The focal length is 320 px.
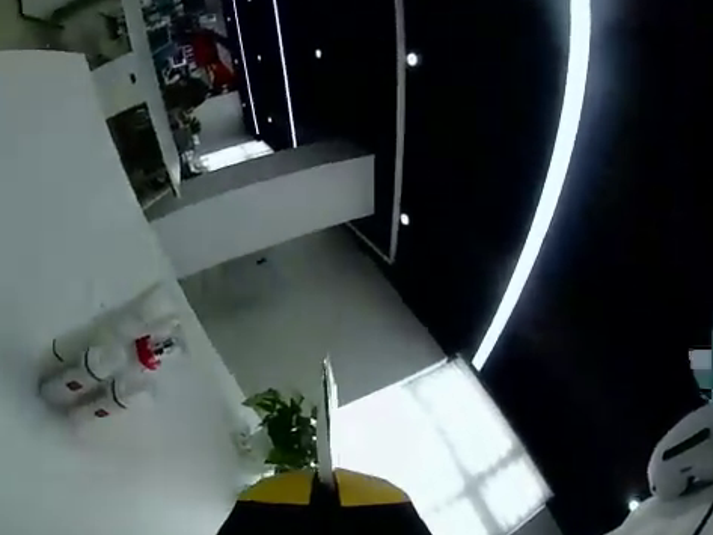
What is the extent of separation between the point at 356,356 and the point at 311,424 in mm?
1832

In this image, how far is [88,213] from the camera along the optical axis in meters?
0.442

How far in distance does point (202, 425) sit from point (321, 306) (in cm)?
258.4

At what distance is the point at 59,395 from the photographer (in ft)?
0.630

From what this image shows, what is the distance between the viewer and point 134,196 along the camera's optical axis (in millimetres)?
808

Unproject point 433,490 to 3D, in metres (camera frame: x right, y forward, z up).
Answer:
(0.668, 2.016, -1.714)

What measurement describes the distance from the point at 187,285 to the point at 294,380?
71.68 inches

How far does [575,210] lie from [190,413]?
7.346 feet

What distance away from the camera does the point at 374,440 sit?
2.325 m

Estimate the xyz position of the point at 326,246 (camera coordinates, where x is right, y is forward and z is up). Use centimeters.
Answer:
(-37.0, 395.5, 26.4)

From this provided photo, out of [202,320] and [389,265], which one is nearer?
[202,320]

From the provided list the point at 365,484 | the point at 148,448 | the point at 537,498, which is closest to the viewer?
the point at 365,484

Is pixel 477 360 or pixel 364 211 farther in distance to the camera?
pixel 364 211

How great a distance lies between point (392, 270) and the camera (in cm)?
371.3

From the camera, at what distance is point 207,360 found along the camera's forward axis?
42.35 inches

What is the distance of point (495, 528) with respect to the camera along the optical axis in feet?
5.741

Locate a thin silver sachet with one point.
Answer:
(329, 409)

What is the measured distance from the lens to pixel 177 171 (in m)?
2.222
